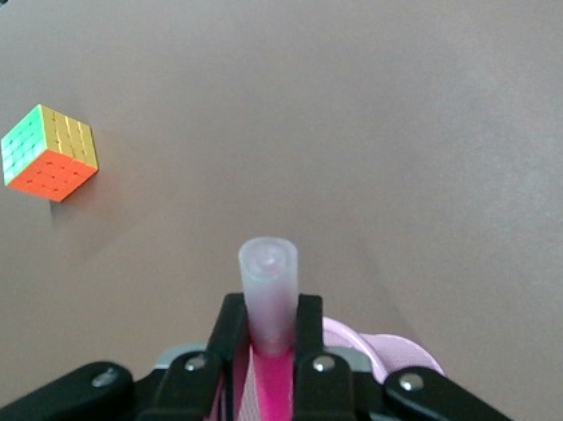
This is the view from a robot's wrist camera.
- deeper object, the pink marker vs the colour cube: The colour cube.
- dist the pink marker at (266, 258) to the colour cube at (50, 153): 38.7 cm.
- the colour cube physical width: 9.6 cm.
